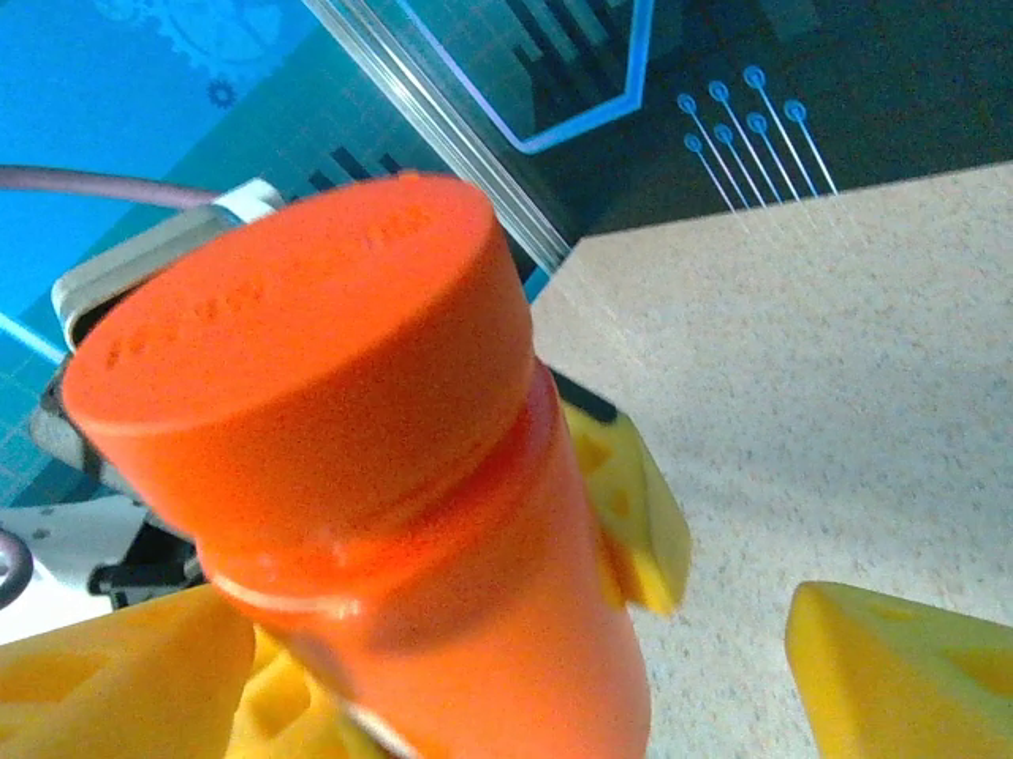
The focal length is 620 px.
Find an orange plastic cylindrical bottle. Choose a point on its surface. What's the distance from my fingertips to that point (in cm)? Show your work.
Where the fingertips would meet: pixel (518, 615), depth ≈ 9.3 cm
Orange plastic cylindrical bottle: pixel (325, 394), depth ≈ 5.2 cm
Forward = object depth - fingertip depth = 5.2 - 9.3 = -4.1 cm
Right of the fingertips ≈ -1.7 cm
Down from the fingertips ≈ -3.4 cm
Total distance = √(forward² + right² + down²) = √((-4.1)² + (-1.7)² + (-3.4)²) = 5.6 cm
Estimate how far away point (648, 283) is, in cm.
65.4
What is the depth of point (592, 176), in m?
0.734
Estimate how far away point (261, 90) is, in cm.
70.9
